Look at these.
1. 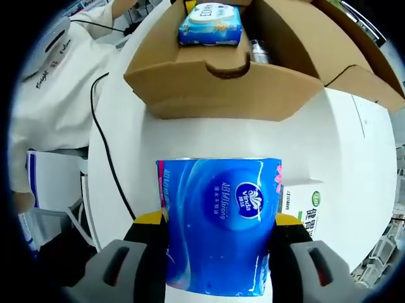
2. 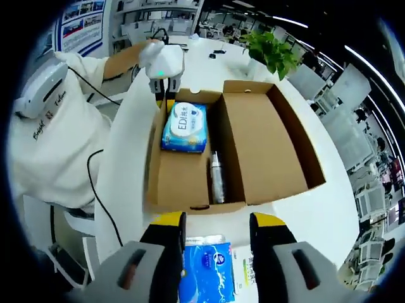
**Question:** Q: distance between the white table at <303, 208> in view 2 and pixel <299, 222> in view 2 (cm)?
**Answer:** around 4.9cm

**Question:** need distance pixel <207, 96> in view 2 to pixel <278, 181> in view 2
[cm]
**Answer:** around 27.7cm

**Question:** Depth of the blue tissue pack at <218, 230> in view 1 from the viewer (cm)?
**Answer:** around 7.2cm

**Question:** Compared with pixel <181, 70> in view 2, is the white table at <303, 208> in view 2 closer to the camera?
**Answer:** no

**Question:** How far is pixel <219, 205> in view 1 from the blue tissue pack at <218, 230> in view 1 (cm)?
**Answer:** around 1.7cm

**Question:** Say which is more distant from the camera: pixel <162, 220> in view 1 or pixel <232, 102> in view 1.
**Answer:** pixel <232, 102> in view 1

